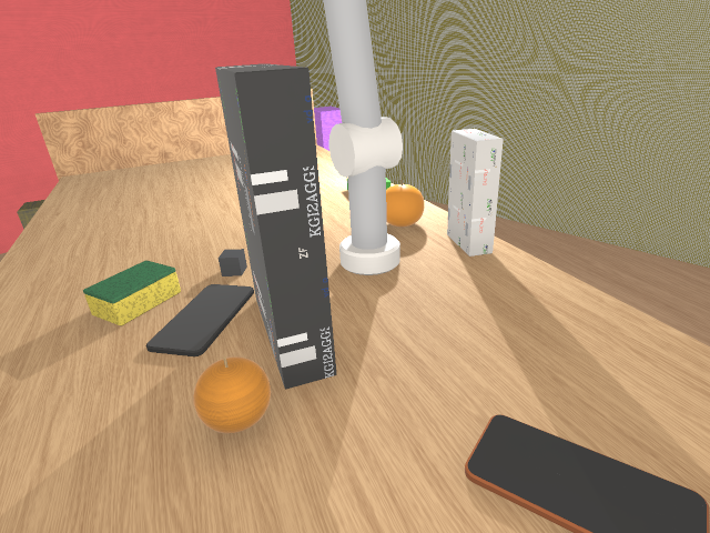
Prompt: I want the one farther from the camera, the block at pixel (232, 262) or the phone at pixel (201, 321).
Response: It would be the block.

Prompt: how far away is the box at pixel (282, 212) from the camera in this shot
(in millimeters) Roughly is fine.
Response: Estimated at 372 millimetres.

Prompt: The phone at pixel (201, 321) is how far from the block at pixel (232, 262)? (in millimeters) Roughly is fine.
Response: I get 138 millimetres.

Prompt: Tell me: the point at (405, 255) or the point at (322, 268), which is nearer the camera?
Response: The point at (322, 268) is closer to the camera.

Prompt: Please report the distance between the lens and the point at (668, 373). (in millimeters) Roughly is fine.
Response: The point at (668, 373) sits about 440 millimetres away.

